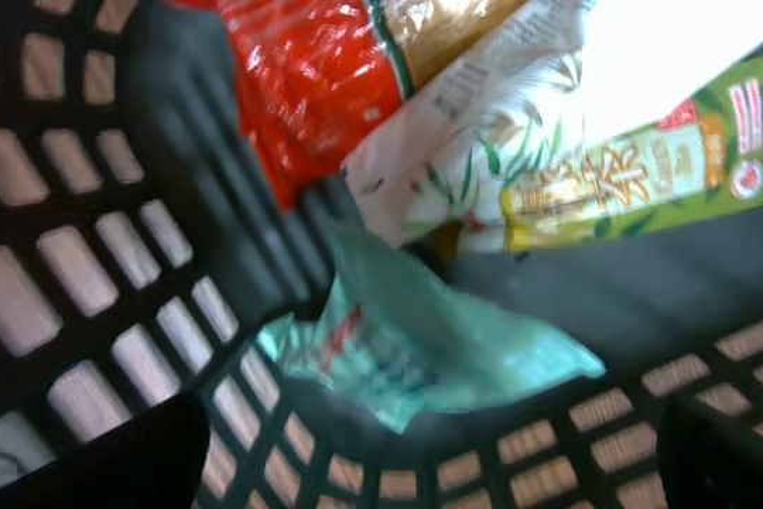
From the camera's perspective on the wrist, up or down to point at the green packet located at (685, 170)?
up

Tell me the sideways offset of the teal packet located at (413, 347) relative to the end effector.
left 0.3 cm

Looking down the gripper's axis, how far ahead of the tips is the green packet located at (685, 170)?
~8.7 cm

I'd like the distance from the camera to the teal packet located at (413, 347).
~13.2 cm

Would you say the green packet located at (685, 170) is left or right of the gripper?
right

